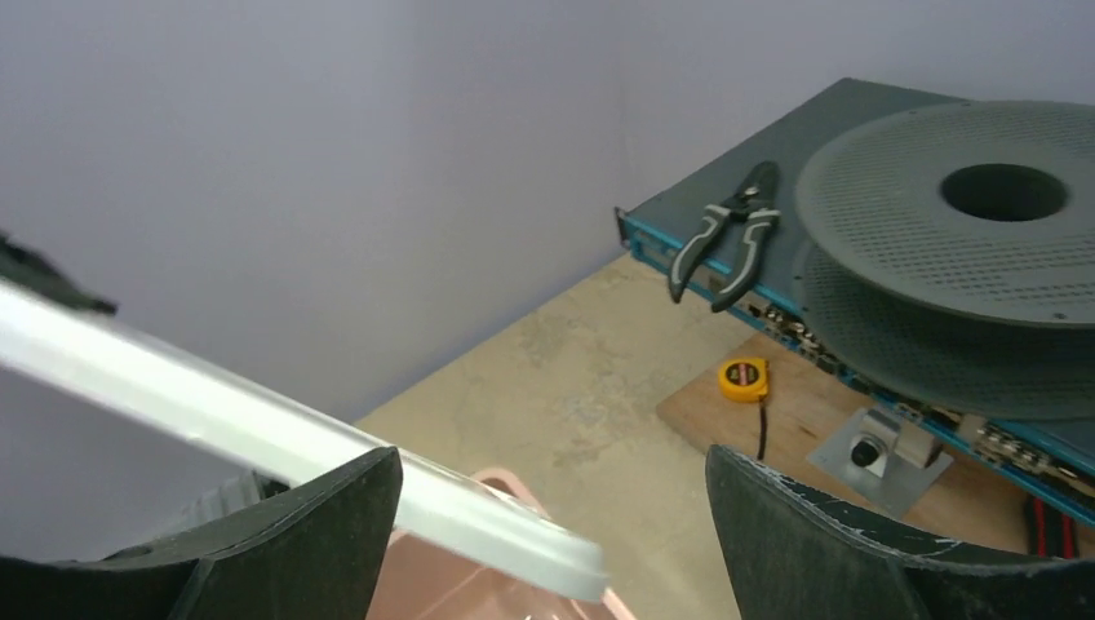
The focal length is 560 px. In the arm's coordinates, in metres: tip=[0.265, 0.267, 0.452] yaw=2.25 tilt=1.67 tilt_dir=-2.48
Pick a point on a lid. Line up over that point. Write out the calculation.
Lid: pixel (74, 349)
Where the gripper would land: below the picture
Gap right in the picture ≈ -0.160 m
Gap up in the picture ≈ 0.051 m
Picture right, in the arm's axes = (cos(yaw), sin(yaw)) = (cos(2.25), sin(2.25)) = (-0.628, 0.778)
Picture up, in the arm's axes = (-sin(yaw), cos(yaw)) = (-0.778, -0.628)
Move = gap right * picture right + gap up * picture up = -0.160 * (-0.628, 0.778) + 0.051 * (-0.778, -0.628) = (0.061, -0.157) m
Goal = tip + move = (0.265, 0.267) + (0.061, -0.157) = (0.326, 0.110) m
Length of the move = sqrt(0.061^2 + (-0.157)^2) = 0.168 m
Lined up to begin with (within 0.02 m)? 0.168 >= 0.02, so no
